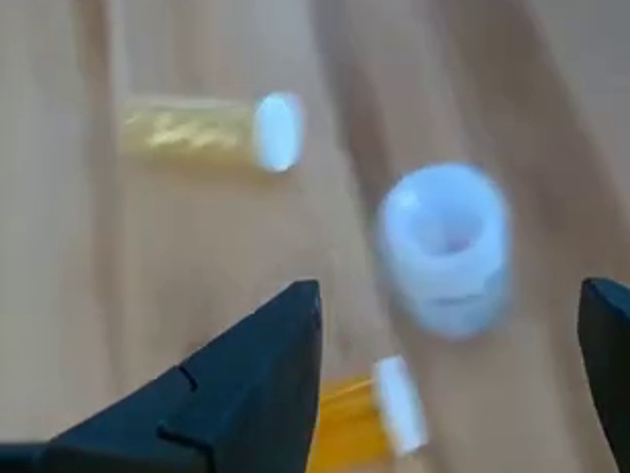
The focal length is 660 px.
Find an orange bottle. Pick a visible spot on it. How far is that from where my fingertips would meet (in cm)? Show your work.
Where the fingertips would meet: pixel (463, 303), depth ≈ 10.9 cm
Orange bottle: pixel (357, 416), depth ≈ 20.2 cm
Ahead = object depth - fingertip depth = 20.2 - 10.9 = 9.3 cm
Right of the fingertips ≈ -2.3 cm
Down from the fingertips ≈ 5.1 cm
Straight-line distance = sqrt(ahead^2 + right^2 + down^2) = sqrt(9.3^2 + (-2.3)^2 + 5.1^2) = 10.9 cm
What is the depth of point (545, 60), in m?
0.255
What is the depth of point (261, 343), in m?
0.079
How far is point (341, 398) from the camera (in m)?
0.205
